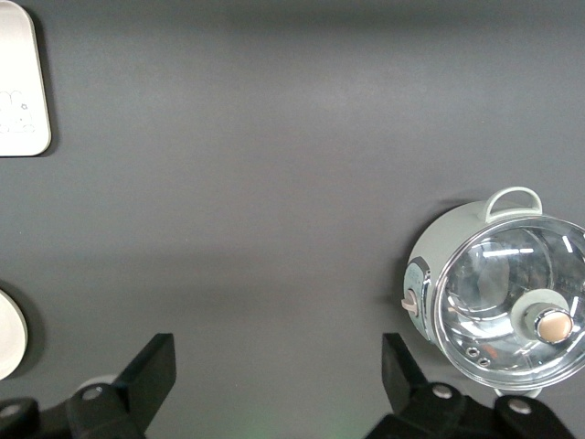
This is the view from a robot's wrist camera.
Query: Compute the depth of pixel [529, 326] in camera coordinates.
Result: roughly 41.5 centimeters
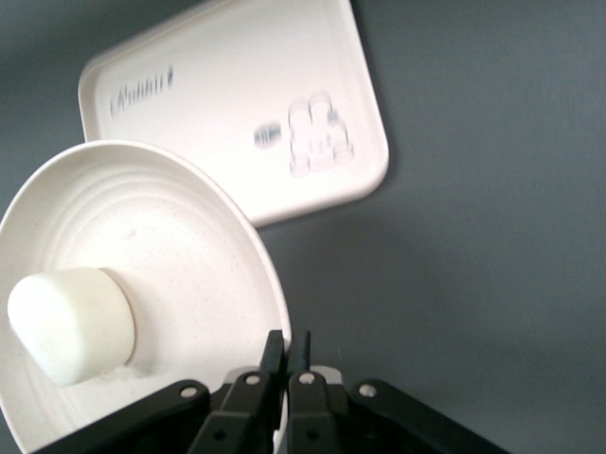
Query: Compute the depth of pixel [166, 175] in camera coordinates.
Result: roughly 17.6 centimeters
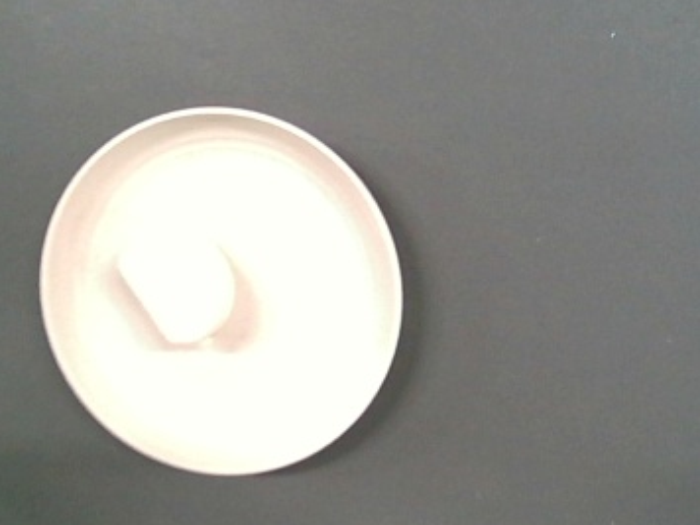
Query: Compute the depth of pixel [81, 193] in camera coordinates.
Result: roughly 40.0 centimeters
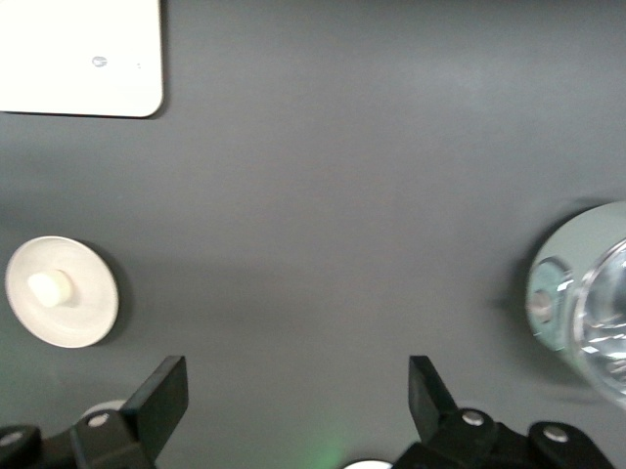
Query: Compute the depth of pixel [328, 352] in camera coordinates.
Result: roughly 62.4 centimeters
